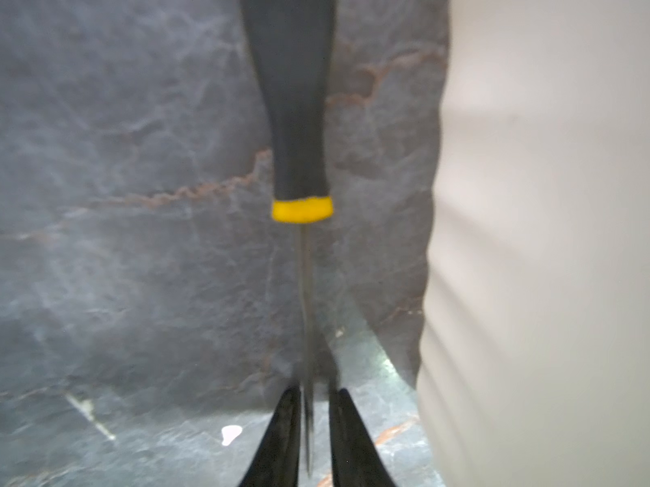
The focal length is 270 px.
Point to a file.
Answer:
(291,106)

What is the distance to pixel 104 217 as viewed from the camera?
0.190 feet

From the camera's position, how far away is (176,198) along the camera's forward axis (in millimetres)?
59

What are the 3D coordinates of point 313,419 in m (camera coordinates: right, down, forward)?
(-0.005, 0.062, 0.101)

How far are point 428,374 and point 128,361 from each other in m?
0.095

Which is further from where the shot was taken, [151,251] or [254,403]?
[254,403]

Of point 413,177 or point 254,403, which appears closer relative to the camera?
point 413,177

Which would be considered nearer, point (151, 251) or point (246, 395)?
point (151, 251)

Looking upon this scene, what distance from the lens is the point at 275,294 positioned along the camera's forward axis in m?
0.075

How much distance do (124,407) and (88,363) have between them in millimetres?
19

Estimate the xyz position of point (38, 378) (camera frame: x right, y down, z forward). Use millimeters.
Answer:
(-79, 35, 72)

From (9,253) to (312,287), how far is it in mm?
70

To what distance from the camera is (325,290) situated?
7.7 centimetres

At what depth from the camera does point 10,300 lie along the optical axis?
61mm

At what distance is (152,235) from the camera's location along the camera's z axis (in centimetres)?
6.1

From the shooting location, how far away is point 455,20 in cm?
5.5

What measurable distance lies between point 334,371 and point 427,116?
0.076 m

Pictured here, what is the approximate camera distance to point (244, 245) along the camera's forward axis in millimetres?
67
